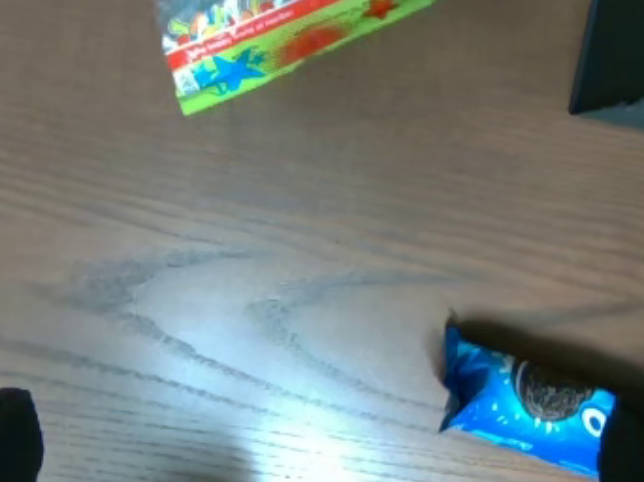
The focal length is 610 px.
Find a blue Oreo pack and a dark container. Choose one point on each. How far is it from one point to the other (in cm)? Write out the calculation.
Blue Oreo pack: at (518, 403), depth ≈ 29.8 cm
Dark container: at (631, 93), depth ≈ 26.7 cm
Difference in the image plane ≈ 15.1 cm
Depth difference = 29.8 − 26.7 = 3.1 cm
Distance = √(difference in the image plane² + depth difference²) = √(15.1² + 3.1²) = 15.4 cm
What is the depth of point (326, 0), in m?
0.299
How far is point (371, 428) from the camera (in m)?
0.339
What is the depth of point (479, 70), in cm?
32.9
